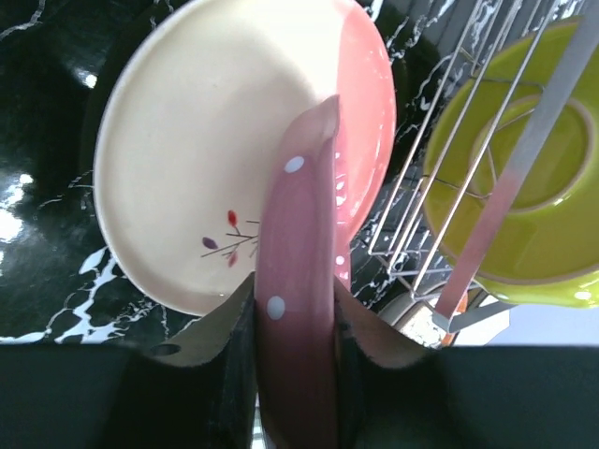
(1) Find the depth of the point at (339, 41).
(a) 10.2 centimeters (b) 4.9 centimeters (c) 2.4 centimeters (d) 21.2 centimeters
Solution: (d)
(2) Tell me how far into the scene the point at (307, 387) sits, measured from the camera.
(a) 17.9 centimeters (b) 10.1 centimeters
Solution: (b)
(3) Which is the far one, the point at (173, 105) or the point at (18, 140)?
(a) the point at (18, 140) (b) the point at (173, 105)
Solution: (b)
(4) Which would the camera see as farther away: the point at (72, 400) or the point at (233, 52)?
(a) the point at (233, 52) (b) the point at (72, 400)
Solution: (a)
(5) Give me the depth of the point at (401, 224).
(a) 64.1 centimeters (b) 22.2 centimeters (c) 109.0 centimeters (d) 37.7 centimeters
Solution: (d)
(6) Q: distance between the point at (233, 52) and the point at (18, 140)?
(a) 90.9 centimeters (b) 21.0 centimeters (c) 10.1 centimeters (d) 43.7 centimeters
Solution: (c)
